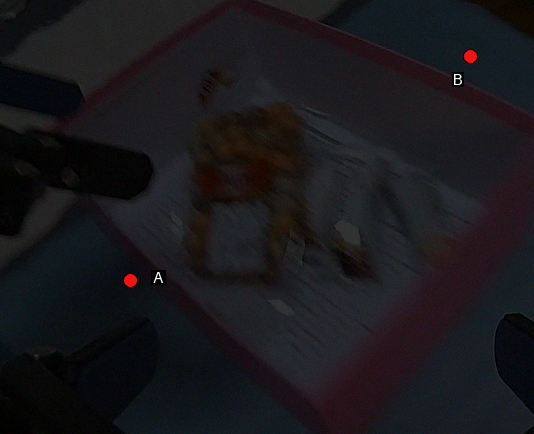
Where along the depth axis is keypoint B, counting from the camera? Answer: Keypoint B sits about 492 mm away.
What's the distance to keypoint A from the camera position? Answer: The camera is 438 mm from keypoint A.
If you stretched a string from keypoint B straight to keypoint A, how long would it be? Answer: Roughly 364 mm.
